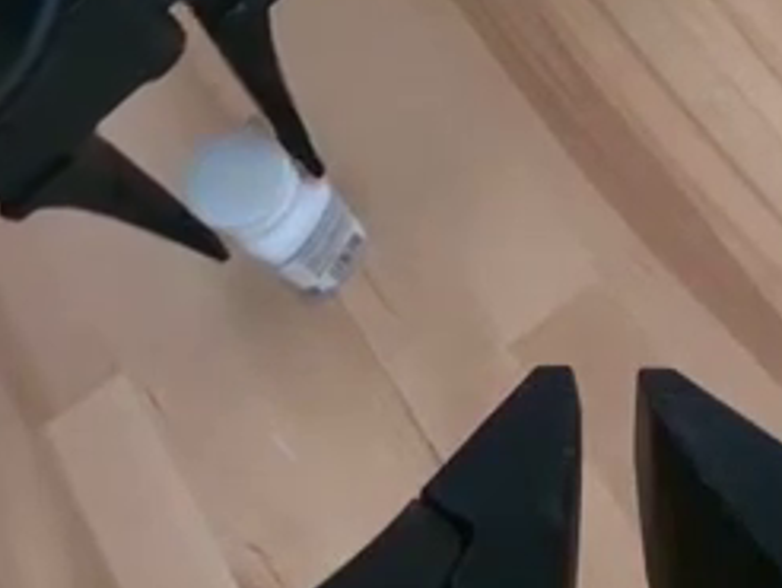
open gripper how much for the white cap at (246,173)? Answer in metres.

A gripper closing on the white cap at (246,173) needs an opening of about 0.036 m.

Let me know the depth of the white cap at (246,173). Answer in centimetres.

From the viewpoint of this photo, the white cap at (246,173) is 35.7 cm away.

